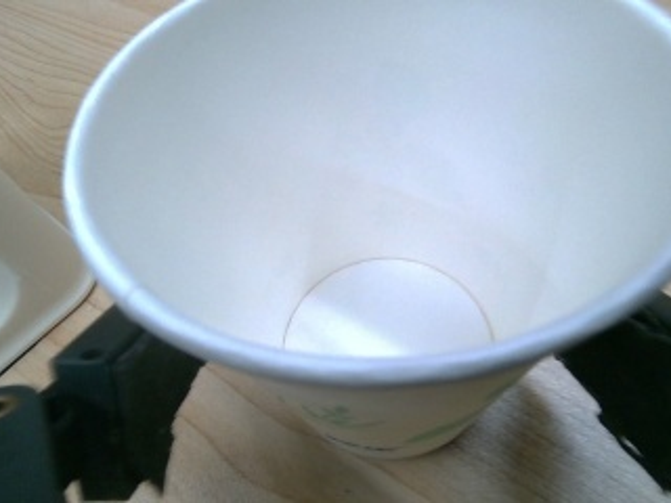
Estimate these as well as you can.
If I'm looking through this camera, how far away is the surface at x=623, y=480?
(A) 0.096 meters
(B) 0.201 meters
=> A
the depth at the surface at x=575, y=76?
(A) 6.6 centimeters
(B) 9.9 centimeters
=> A
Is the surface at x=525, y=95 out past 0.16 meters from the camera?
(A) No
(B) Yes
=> A
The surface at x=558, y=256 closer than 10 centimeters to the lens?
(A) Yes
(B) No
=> A
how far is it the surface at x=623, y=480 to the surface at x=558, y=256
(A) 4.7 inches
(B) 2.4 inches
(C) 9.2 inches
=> B
